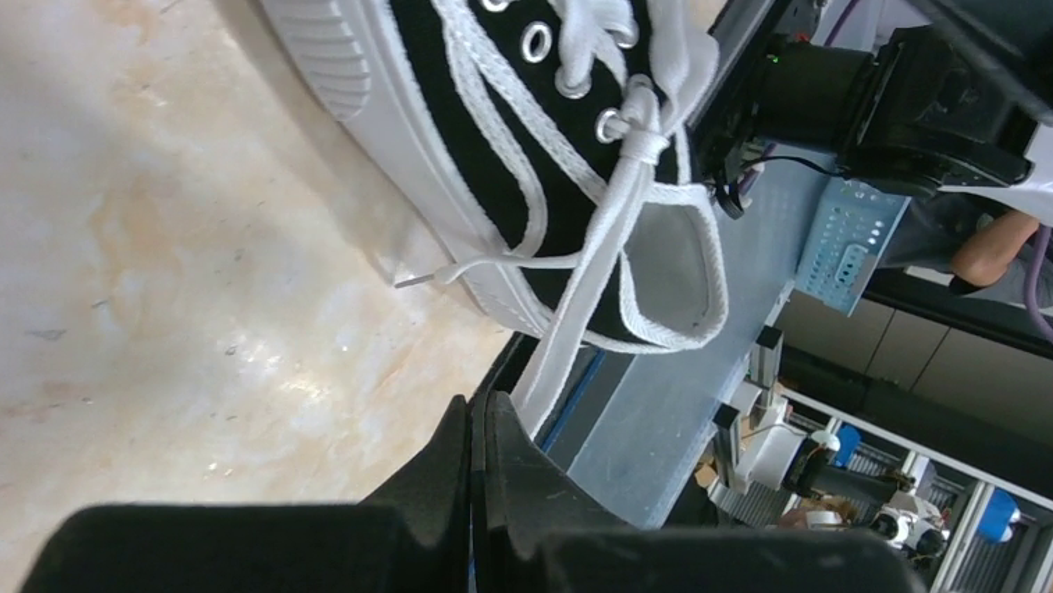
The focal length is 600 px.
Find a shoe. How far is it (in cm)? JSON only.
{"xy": [515, 99], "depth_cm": 14.7}
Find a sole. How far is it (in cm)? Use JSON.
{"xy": [335, 28], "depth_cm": 13.1}
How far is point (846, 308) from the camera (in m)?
0.825
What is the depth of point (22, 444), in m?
0.137
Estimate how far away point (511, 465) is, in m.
0.097
